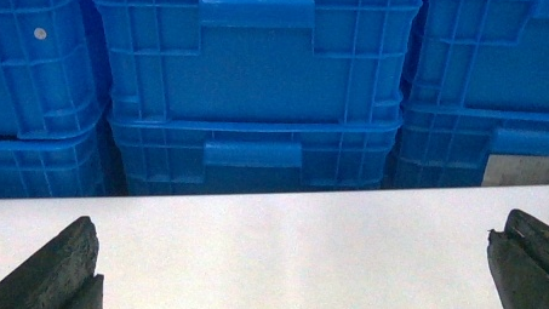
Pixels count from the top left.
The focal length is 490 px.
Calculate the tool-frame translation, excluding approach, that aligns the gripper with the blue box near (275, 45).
9 mm right and 109 mm down
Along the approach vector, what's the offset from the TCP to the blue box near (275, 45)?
361 mm
